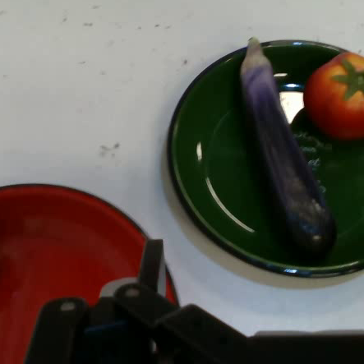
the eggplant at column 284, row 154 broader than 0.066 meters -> no
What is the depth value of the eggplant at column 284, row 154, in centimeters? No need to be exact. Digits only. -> 41
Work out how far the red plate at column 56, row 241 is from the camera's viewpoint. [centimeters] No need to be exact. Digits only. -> 42
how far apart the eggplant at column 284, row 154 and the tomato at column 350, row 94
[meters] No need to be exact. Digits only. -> 0.07
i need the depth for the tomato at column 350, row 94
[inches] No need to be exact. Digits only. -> 16
